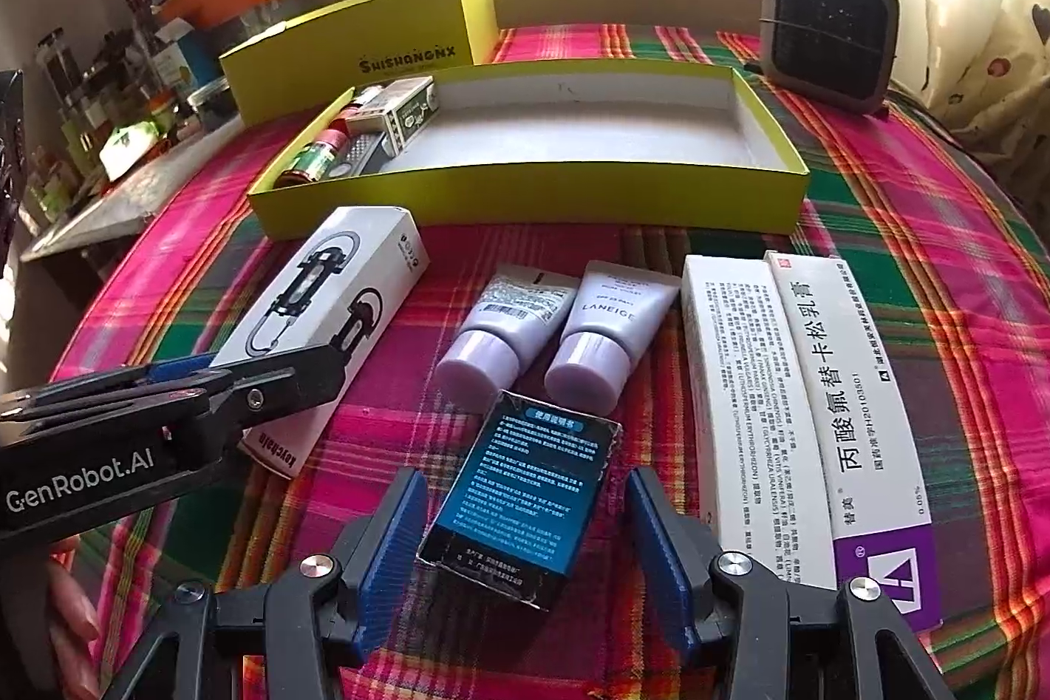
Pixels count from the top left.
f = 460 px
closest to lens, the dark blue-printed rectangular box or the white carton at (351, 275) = the dark blue-printed rectangular box
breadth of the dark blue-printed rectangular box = 35mm
